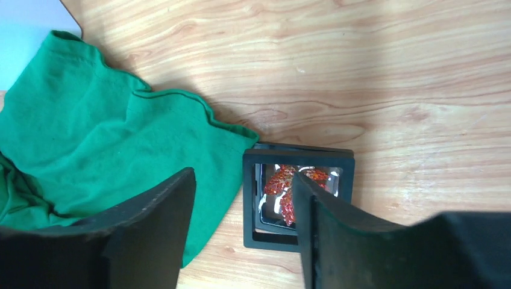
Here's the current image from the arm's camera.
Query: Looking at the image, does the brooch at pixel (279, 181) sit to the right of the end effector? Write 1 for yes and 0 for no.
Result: 1
